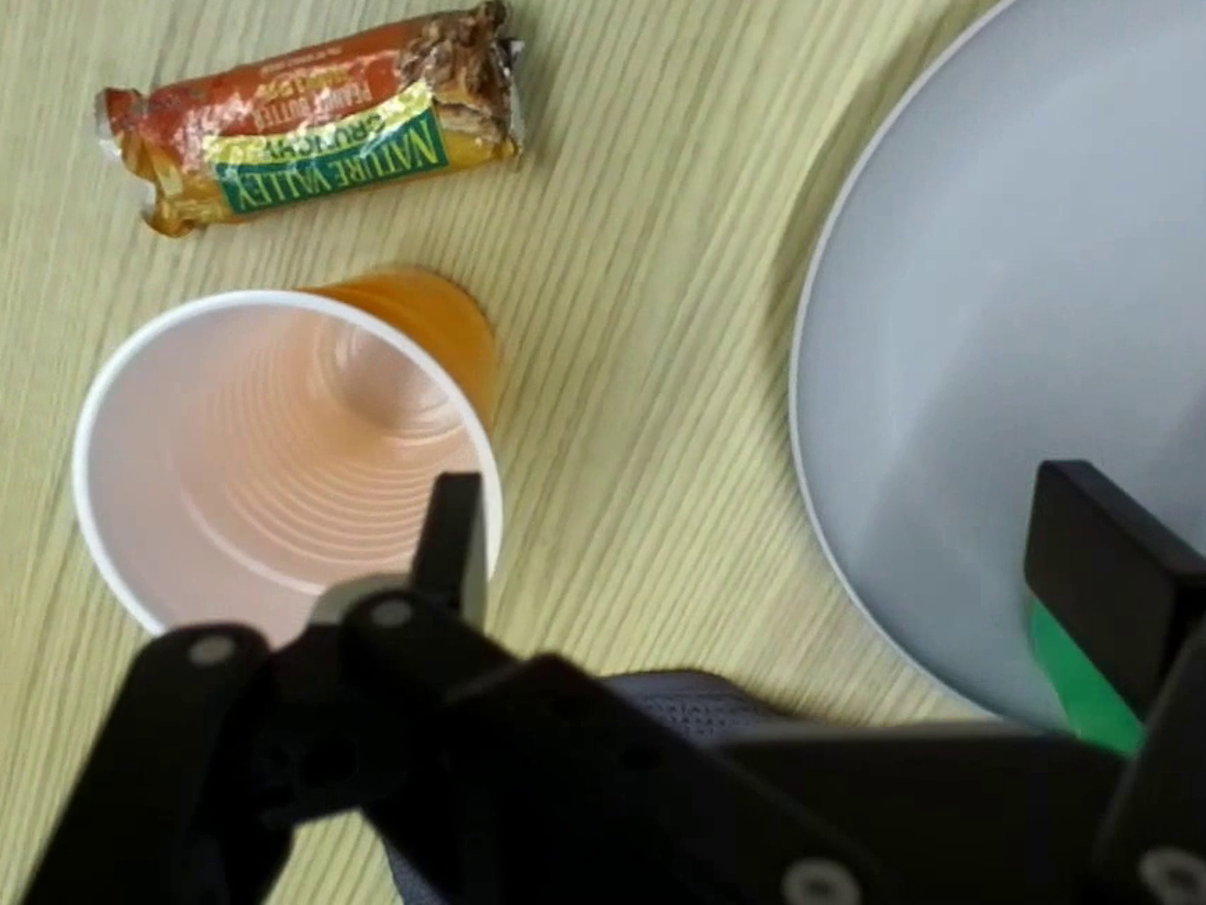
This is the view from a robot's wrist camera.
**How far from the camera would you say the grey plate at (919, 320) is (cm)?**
31.0 centimeters

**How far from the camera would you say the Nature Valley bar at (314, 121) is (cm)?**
28.6 centimeters

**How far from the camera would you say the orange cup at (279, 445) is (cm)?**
29.7 centimeters

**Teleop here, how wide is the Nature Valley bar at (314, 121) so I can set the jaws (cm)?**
4.0 centimeters

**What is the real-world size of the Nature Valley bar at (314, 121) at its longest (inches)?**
4.6 inches

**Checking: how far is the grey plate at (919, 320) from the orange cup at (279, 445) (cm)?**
19.5 centimeters

